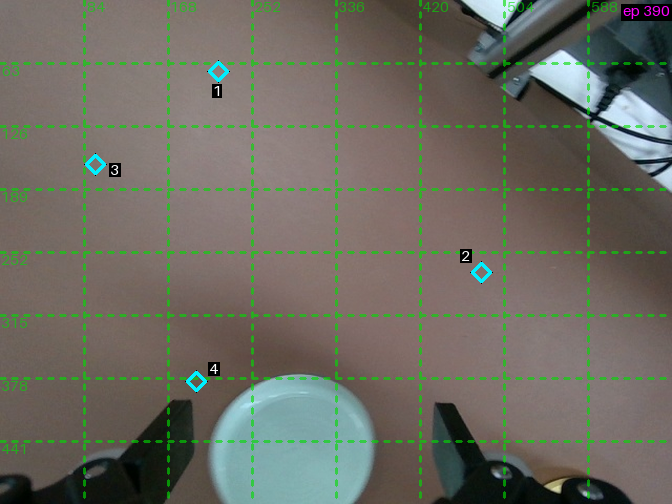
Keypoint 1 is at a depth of 41.9 cm.
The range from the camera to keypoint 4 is 43.9 cm.
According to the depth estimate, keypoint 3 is 40.6 cm from the camera.
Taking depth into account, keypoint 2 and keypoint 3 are 43.8 cm apart.
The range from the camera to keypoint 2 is 48.6 cm.
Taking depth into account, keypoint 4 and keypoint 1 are 32.9 cm apart.
